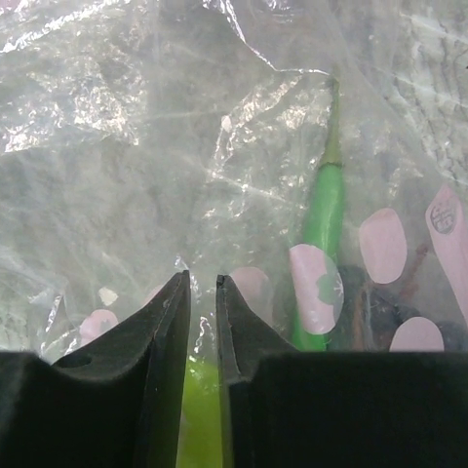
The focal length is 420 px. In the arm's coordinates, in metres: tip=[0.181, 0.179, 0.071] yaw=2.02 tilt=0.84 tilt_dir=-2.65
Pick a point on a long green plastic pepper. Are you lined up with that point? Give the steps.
Long green plastic pepper: pixel (326, 210)
Going straight down, the gripper lands at: (212, 265)
Offset right in the image ~ 0.056 m
Offset up in the image ~ 0.028 m
Image right, in the arm's axes = (cos(yaw), sin(yaw)) = (cos(2.02), sin(2.02)) = (-0.434, 0.901)
Image up, in the arm's axes = (-sin(yaw), cos(yaw)) = (-0.901, -0.434)
Move = offset right * image right + offset up * image up = 0.056 * (-0.434, 0.901) + 0.028 * (-0.901, -0.434) = (-0.050, 0.038) m
Target = tip + move = (0.181, 0.179) + (-0.050, 0.038) = (0.131, 0.217) m
Distance to move = sqrt((-0.050)**2 + 0.038**2) = 0.063 m
Lined up (within 0.02 m)? 0.063 >= 0.02, so no
